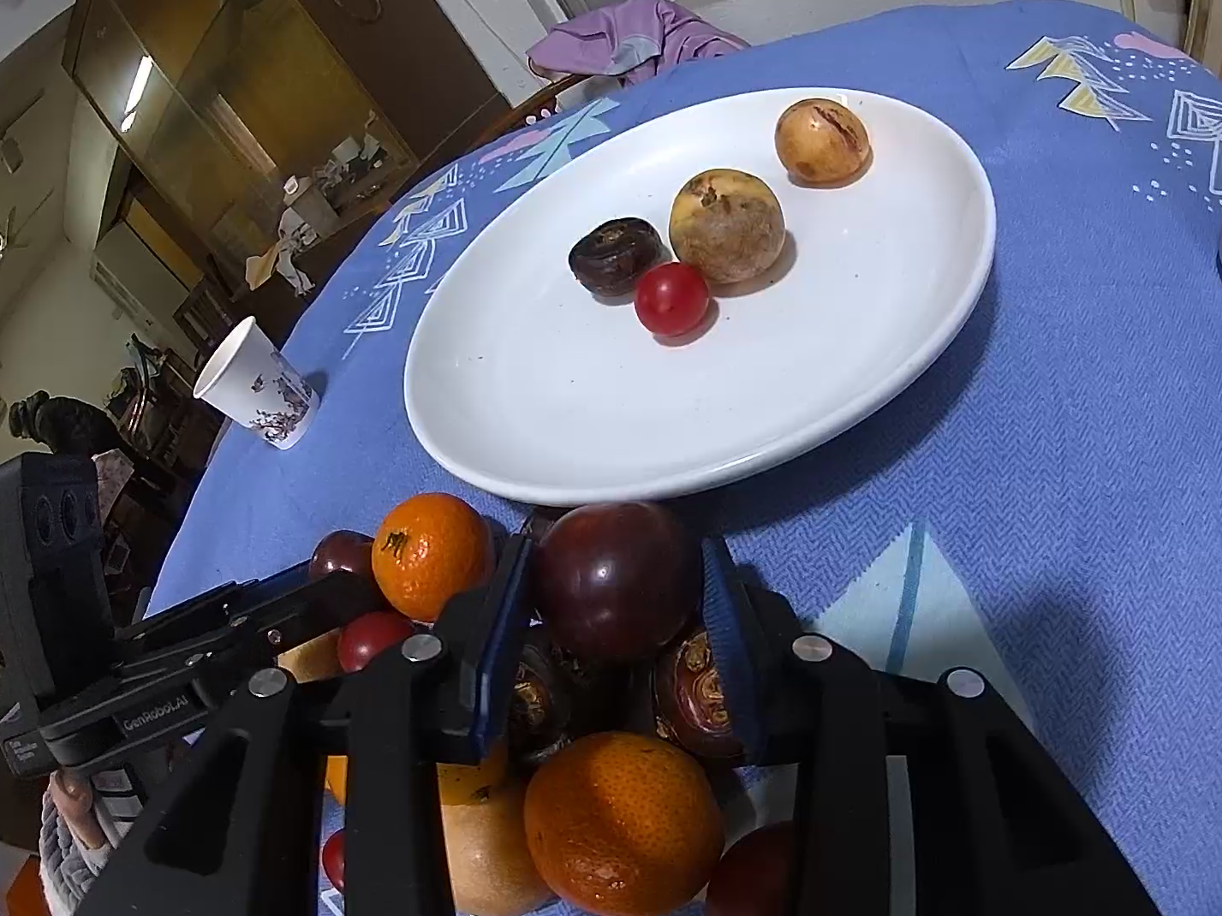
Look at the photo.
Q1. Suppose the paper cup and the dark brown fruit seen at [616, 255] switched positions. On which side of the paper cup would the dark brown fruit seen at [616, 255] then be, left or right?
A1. Left

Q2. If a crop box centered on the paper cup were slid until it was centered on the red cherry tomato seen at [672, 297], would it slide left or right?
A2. Right

